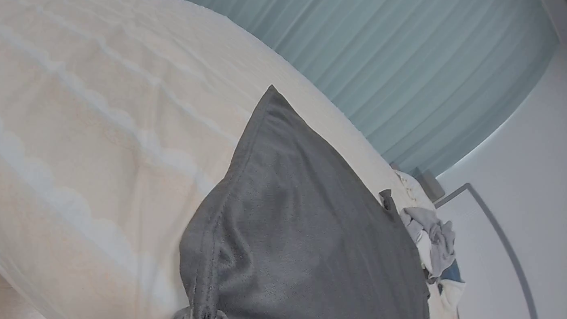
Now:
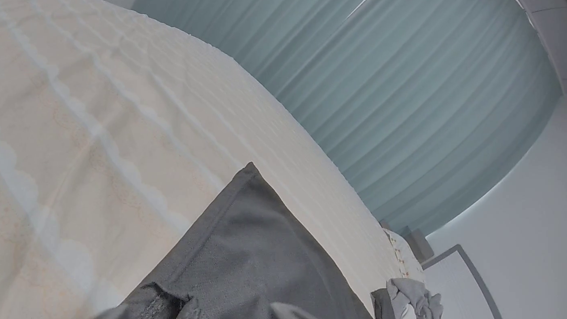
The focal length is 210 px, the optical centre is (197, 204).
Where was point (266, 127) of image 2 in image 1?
[272, 77]
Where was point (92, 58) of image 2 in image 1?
[122, 29]
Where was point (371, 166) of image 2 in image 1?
[376, 110]
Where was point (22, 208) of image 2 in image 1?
[128, 129]
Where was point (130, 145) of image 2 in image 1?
[182, 90]
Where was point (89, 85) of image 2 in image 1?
[132, 49]
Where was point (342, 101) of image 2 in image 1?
[340, 48]
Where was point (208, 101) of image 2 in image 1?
[221, 57]
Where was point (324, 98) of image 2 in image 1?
[322, 46]
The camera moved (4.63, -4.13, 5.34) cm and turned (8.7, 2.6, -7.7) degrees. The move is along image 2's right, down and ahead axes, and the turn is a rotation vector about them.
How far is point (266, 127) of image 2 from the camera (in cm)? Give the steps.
Same point in image 1: (272, 77)
Lens distortion: too large to triangulate
Estimated depth ~ 49.8 cm
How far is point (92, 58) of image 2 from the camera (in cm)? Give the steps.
Same point in image 1: (122, 29)
Lens distortion: too large to triangulate
Estimated depth ~ 21.6 cm
